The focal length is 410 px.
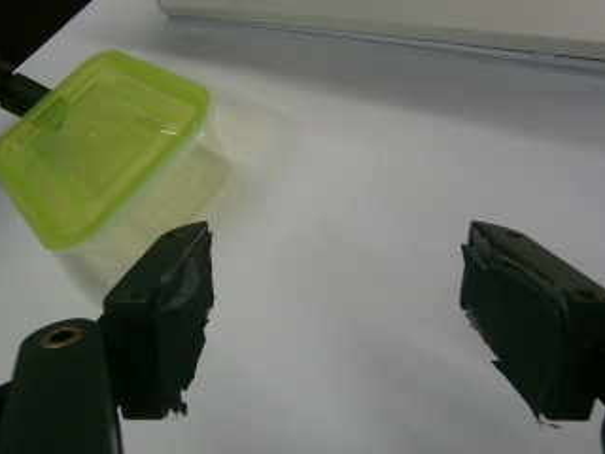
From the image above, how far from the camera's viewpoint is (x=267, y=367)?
6.96 inches

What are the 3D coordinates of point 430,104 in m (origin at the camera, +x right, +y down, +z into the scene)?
(0.069, -0.066, 0.220)

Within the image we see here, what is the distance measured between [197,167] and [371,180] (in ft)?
0.381

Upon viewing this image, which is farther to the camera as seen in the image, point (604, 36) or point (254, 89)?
point (254, 89)

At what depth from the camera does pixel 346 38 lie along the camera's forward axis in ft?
0.901

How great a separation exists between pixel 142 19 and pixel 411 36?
29.6 cm

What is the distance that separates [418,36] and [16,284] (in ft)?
0.967

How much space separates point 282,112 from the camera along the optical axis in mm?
261

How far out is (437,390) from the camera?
0.149 m

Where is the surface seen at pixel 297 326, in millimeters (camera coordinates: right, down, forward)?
(-2, 44, 182)

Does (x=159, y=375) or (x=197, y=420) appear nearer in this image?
(x=159, y=375)

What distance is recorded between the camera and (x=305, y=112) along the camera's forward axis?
0.253 metres

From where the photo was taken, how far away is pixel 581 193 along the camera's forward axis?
167mm

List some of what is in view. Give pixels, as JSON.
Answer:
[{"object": "lime-green lid", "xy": [97, 142]}]

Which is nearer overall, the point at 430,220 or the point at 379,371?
the point at 379,371

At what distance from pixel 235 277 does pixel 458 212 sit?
0.111 m

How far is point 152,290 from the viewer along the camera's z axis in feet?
0.234

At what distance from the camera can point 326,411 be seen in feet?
0.523
